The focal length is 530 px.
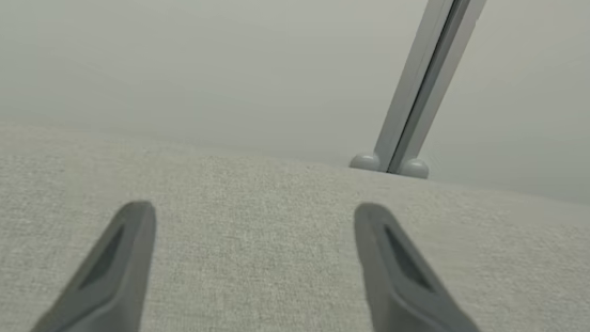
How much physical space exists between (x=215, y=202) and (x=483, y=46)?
18.53 inches

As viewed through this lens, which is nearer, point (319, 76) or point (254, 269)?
point (254, 269)

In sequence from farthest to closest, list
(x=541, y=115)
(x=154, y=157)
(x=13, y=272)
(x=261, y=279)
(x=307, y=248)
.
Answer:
(x=541, y=115)
(x=154, y=157)
(x=307, y=248)
(x=261, y=279)
(x=13, y=272)

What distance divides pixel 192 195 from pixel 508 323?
180mm

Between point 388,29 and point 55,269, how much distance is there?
49.5 centimetres

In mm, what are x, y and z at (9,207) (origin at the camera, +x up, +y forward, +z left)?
(-21, 254, 144)

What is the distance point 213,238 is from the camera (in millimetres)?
267

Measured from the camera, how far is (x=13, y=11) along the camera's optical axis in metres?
0.565

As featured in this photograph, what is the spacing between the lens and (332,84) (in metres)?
0.646

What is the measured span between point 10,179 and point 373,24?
0.450 m

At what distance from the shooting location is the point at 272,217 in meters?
0.297

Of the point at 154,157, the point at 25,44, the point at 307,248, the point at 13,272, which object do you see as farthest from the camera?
the point at 25,44

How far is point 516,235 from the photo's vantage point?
0.347m

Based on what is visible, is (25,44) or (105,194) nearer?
(105,194)

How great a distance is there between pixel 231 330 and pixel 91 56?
482 mm

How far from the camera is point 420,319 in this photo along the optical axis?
7.5 cm

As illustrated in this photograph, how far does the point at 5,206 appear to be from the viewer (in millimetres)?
254

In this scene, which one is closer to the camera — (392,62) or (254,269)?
(254,269)

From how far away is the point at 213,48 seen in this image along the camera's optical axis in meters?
0.609

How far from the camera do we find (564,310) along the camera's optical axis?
279 mm

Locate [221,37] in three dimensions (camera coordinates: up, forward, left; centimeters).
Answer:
(14.8, 60.4, 8.5)

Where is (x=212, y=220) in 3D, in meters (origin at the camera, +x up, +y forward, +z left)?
(-0.030, 0.282, 0.046)

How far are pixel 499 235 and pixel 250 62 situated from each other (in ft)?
1.231
